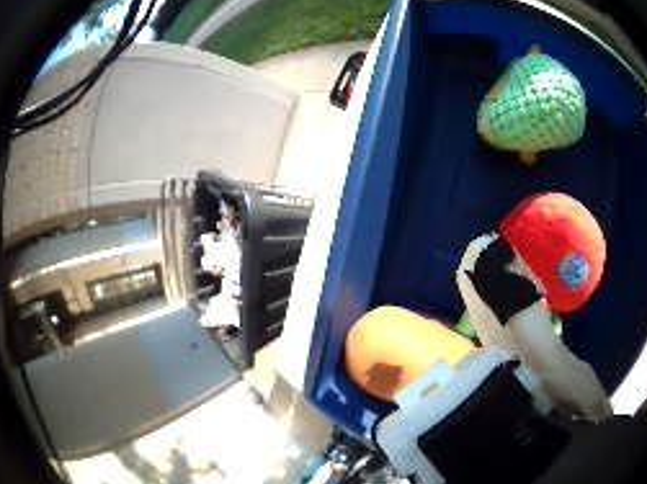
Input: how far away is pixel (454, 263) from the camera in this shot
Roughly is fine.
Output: 15 centimetres, roughly.
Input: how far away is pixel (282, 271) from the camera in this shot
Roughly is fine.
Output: 49 centimetres, roughly.
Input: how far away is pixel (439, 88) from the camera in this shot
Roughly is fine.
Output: 14 centimetres, roughly.
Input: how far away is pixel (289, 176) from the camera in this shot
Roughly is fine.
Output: 136 centimetres, roughly.
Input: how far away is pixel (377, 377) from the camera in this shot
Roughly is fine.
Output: 13 centimetres, roughly.
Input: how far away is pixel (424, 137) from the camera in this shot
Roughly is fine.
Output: 15 centimetres, roughly.
